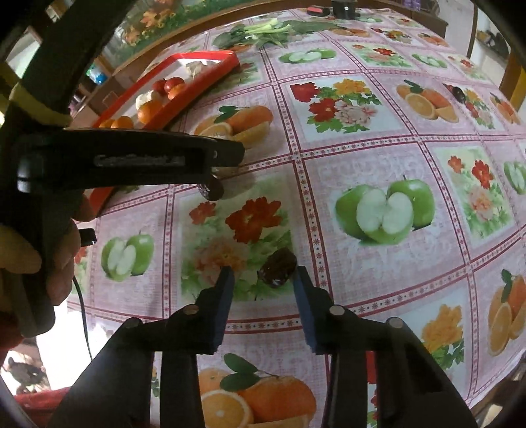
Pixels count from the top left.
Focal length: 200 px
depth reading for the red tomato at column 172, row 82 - 217 millimeters.
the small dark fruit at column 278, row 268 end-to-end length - 25 millimeters.
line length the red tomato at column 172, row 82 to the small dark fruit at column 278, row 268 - 278 millimeters.
